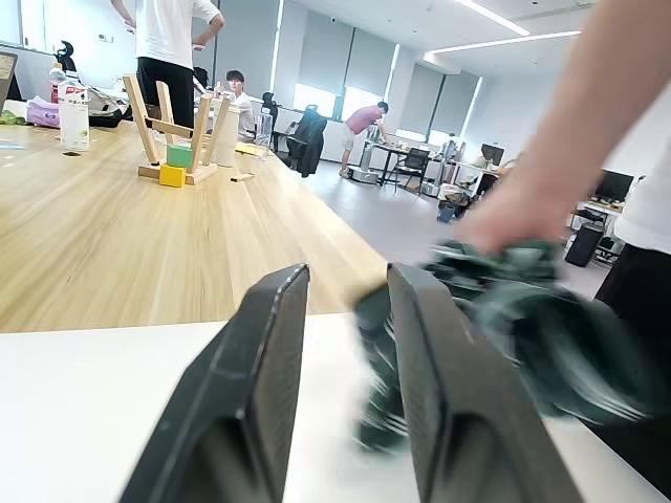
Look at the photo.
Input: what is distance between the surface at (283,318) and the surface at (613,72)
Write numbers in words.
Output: two hundred eighty-nine millimetres
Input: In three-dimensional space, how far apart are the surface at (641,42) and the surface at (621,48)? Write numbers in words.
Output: twelve millimetres
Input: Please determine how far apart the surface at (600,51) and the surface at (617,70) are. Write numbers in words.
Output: eighteen millimetres
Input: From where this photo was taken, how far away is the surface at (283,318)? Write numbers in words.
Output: seventy-one millimetres
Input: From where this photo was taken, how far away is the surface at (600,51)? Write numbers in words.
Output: two hundred nineteen millimetres
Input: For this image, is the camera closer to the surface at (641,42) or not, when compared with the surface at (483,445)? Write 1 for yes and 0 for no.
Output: 0
